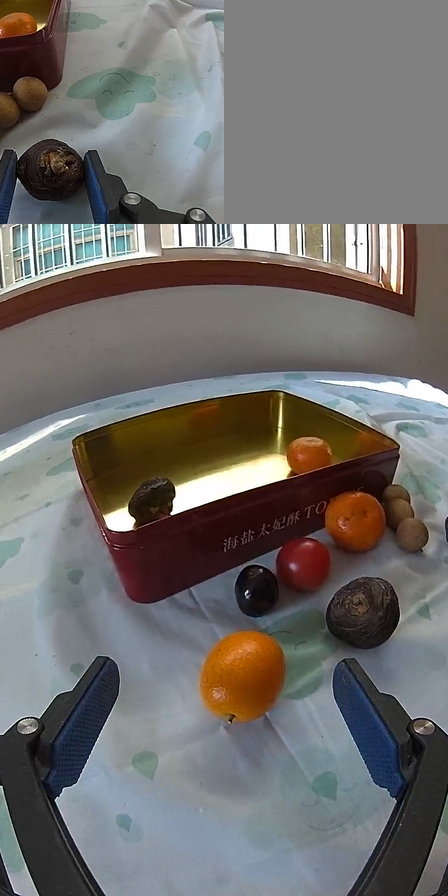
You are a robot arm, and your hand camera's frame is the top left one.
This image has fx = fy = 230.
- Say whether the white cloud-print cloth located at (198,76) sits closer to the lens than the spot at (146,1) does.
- yes
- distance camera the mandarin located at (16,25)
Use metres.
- 0.180 m
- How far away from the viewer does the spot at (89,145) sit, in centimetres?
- 14.0 cm
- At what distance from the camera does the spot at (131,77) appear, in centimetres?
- 17.7 cm
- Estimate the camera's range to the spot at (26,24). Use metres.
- 0.185 m
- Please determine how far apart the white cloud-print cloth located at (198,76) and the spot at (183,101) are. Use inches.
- 1.3 in
